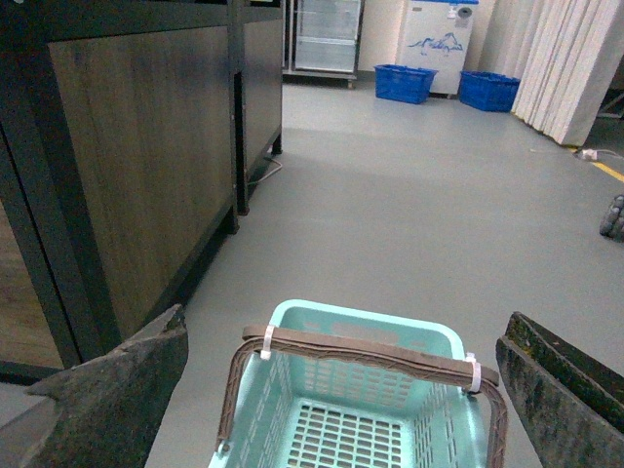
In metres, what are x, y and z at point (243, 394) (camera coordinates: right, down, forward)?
(-0.077, 0.174, 0.436)

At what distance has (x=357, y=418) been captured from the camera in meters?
0.654

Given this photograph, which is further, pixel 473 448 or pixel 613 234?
pixel 613 234

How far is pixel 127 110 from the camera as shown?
558 millimetres

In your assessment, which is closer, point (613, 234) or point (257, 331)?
point (257, 331)

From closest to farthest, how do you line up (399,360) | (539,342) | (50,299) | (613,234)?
1. (539,342)
2. (399,360)
3. (50,299)
4. (613,234)

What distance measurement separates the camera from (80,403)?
64 mm

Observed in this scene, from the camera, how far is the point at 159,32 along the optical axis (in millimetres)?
627

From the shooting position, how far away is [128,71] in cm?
55.1

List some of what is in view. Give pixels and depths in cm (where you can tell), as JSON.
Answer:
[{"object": "dark wooden cabinet", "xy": [147, 146], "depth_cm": 62.7}, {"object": "white freezer", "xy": [434, 40]}, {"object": "basket", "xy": [390, 327], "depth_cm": 59.9}]

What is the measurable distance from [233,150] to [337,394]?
0.719 meters

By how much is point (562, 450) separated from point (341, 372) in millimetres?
580

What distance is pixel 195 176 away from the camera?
84.2 cm

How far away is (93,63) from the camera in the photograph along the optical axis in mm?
474

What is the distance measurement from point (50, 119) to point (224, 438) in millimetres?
386

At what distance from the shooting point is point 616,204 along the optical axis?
129.3 centimetres

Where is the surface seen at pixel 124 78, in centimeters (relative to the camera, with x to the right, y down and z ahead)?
(-26.4, -22.8, 54.5)

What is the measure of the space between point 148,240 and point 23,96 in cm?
30.9
